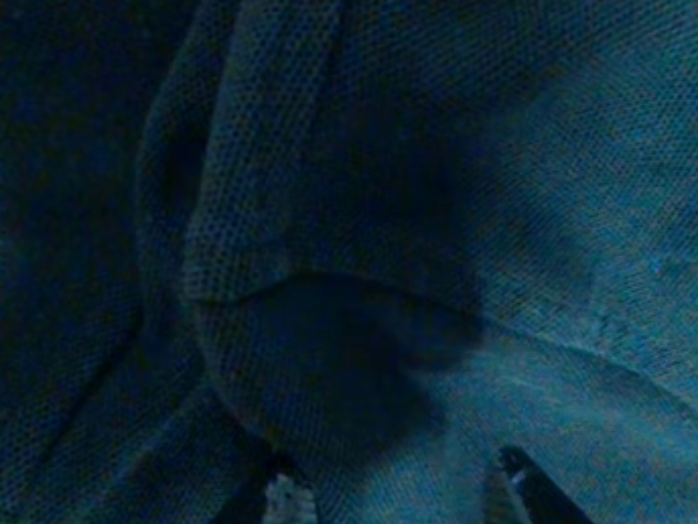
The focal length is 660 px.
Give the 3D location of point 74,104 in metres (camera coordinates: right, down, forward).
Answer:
(-0.040, -0.023, 0.100)

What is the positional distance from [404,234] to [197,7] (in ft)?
0.150

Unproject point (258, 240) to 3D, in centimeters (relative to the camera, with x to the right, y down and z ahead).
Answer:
(-1.3, -0.3, 9.5)

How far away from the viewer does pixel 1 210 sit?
0.101 meters

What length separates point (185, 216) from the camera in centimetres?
9.8

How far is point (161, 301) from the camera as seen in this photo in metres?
0.102

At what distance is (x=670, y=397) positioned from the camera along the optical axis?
0.115 meters

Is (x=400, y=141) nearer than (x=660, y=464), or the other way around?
(x=400, y=141)

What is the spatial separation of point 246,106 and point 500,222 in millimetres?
44

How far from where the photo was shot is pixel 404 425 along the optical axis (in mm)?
109

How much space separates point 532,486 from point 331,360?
3.6cm

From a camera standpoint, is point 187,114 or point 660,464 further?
point 660,464

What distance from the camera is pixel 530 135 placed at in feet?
0.325

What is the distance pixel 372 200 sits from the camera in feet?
0.333

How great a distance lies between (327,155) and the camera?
3.78 inches

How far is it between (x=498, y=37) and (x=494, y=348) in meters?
0.050

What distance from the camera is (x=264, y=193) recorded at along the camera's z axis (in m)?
0.093

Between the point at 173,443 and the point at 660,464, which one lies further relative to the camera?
the point at 660,464

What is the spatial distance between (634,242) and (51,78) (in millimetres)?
93

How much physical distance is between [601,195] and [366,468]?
0.186ft

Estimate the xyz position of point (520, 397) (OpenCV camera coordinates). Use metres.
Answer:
(0.030, 0.024, 0.114)
